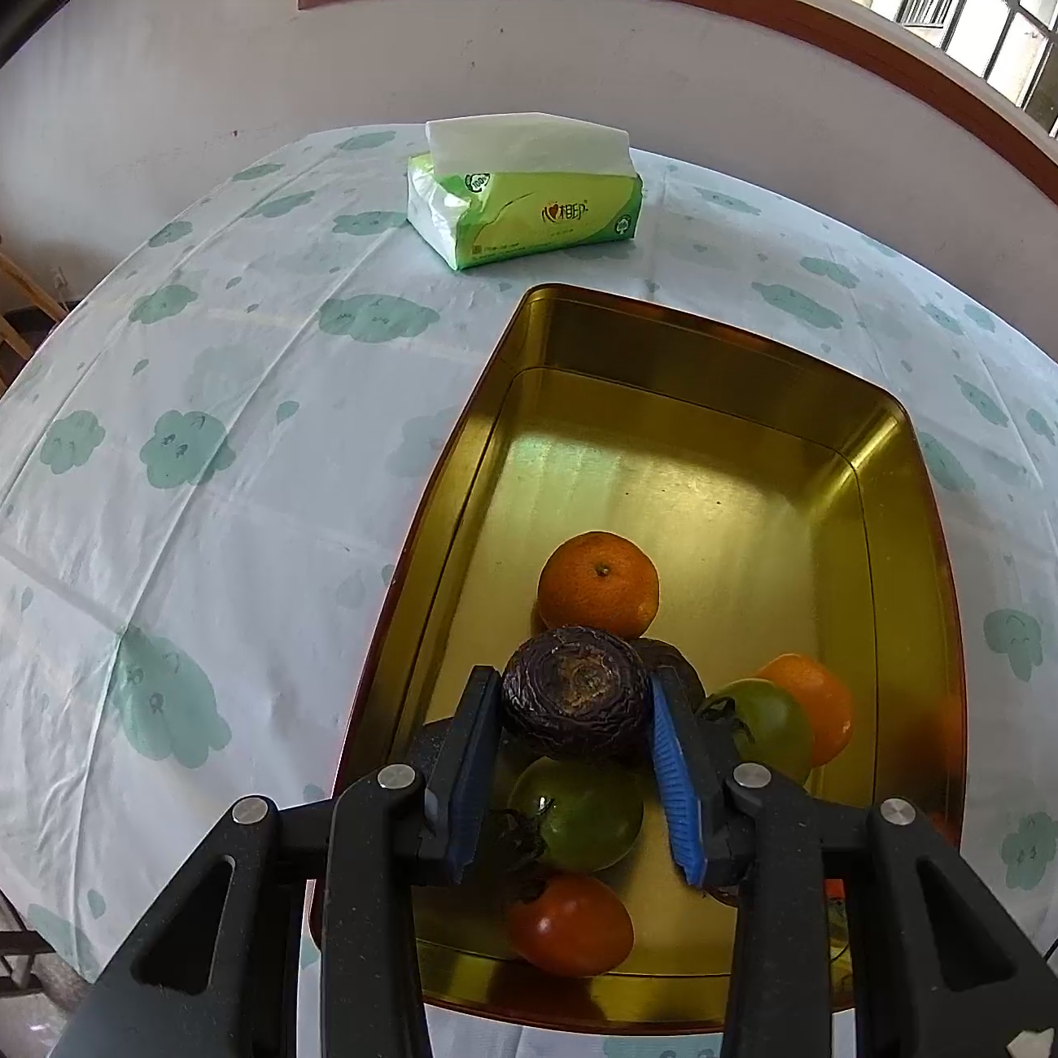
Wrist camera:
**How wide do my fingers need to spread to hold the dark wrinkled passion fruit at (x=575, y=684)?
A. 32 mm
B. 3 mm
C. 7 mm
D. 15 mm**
A

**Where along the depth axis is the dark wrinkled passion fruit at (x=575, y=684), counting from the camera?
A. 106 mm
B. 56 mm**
A

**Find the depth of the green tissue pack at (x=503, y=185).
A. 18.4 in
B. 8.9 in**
B

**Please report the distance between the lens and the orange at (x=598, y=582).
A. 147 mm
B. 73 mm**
A

